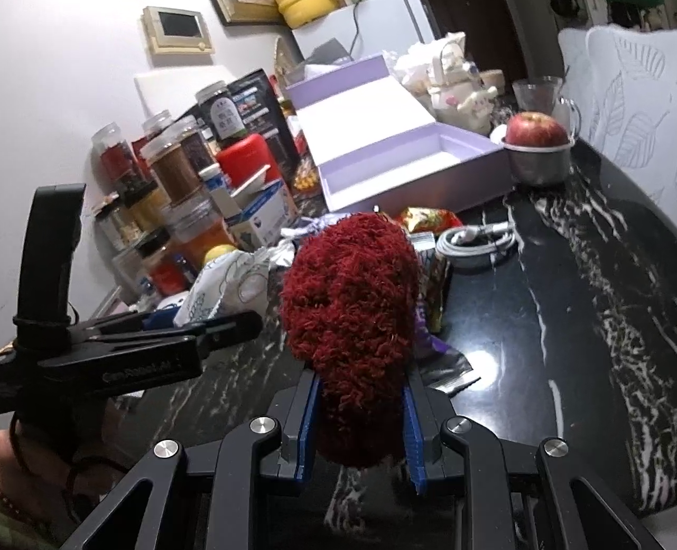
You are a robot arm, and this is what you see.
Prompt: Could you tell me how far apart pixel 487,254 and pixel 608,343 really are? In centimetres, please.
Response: About 13.1cm

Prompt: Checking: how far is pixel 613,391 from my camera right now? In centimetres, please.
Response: About 13.2cm

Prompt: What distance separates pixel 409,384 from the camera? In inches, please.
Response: About 3.9in

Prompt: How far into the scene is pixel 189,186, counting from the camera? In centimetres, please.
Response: About 42.3cm

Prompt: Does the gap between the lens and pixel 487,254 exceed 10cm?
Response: Yes

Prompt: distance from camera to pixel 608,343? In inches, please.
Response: About 6.2in

